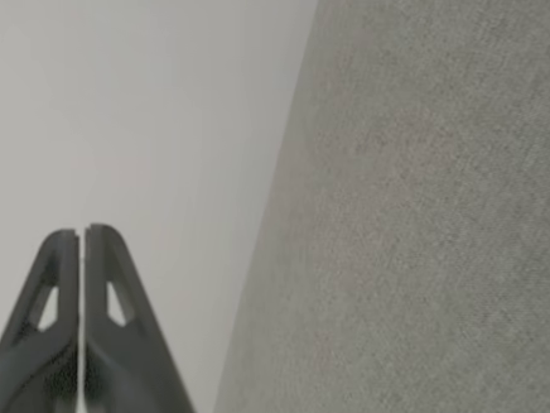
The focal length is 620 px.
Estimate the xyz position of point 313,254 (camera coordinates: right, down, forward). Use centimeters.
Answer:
(1.9, 2.6, 37.1)

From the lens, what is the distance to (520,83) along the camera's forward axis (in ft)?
0.698

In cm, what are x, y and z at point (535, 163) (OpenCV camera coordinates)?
(7.2, -1.3, 20.9)

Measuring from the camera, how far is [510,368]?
224mm

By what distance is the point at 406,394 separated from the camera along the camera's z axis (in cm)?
27.8

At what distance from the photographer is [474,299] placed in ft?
0.780

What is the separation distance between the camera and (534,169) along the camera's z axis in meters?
0.209

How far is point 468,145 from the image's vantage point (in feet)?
0.778

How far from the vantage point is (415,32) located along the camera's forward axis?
26.6 cm

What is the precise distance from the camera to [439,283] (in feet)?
0.837

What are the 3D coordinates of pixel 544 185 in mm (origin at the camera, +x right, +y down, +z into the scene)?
(73, -7, 206)

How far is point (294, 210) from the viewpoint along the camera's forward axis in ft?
1.333
